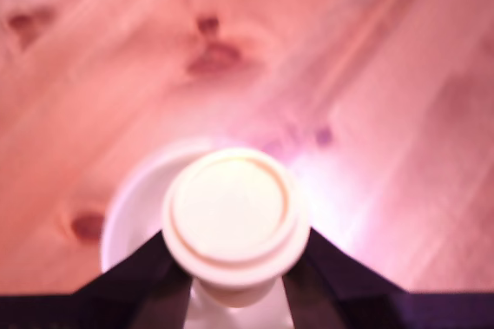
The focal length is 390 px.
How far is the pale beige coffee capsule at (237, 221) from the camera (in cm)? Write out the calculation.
Real size: about 3.2 cm
Endpoints: (183, 169), (288, 270)
Size in the image = sqrt((288 - 183)^2 + (270 - 169)^2) = 146 px
Distance from the camera = focal length * real size / size in the image = 390 * 3.2 / 146 = 8.5 cm
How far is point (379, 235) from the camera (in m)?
0.224
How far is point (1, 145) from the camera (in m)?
0.239
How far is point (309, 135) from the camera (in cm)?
24.1
